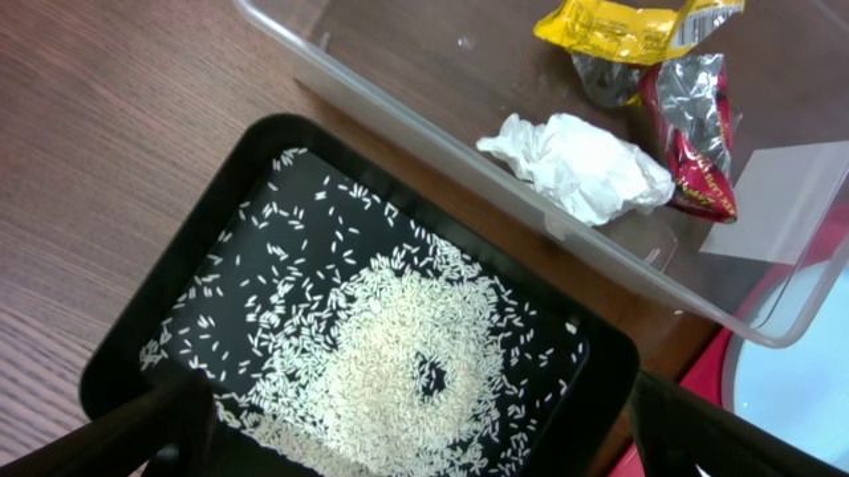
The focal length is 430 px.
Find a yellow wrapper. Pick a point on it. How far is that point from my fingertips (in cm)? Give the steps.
Where the fingertips would meet: at (421, 392), depth ≈ 9.5 cm
Yellow wrapper: at (602, 28), depth ≈ 25.2 cm
Forward = object depth − fingertip depth = 25.2 − 9.5 = 15.7 cm
Right of the fingertips ≈ 10.5 cm
Down from the fingertips ≈ -15.9 cm
Straight-line distance = √(forward² + right² + down²) = √(15.7² + 10.5² + (-15.9)²) = 24.7 cm
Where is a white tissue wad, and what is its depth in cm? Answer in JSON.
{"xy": [588, 170], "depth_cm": 25.5}
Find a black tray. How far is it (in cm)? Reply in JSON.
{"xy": [576, 423], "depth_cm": 28.6}
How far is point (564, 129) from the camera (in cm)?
26.5
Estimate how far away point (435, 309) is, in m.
0.278
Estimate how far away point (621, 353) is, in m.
0.273
